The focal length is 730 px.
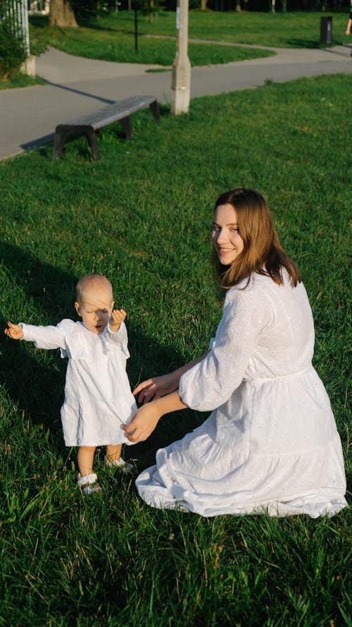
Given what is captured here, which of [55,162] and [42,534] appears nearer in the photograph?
[42,534]

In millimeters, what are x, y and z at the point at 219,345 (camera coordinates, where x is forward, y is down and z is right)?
(2828, 126, 169)

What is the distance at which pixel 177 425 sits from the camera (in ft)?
12.0

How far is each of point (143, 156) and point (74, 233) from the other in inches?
144

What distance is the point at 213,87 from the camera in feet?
58.2

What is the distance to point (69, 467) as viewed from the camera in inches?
131

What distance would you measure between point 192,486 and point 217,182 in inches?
230

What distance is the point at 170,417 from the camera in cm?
373

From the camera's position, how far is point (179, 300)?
16.6ft

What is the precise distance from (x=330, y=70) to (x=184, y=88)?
12.0 meters

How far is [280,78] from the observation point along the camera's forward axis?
20281 mm

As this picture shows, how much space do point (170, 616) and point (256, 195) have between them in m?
1.62

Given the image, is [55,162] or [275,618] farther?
[55,162]

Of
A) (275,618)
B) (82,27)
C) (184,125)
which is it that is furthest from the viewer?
(82,27)

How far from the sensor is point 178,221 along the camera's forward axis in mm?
6809

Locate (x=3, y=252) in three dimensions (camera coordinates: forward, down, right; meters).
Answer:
(5.77, -0.49, -1.37)

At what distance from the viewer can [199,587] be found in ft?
8.15

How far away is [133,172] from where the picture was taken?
8.70 metres

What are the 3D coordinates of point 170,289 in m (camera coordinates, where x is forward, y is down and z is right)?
(5.27, -0.17, -0.04)

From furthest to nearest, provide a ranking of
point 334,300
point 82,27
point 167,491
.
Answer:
point 82,27 → point 334,300 → point 167,491

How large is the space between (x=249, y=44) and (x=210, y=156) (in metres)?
26.8

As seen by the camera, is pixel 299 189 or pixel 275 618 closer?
pixel 275 618

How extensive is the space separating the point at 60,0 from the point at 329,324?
34288 mm
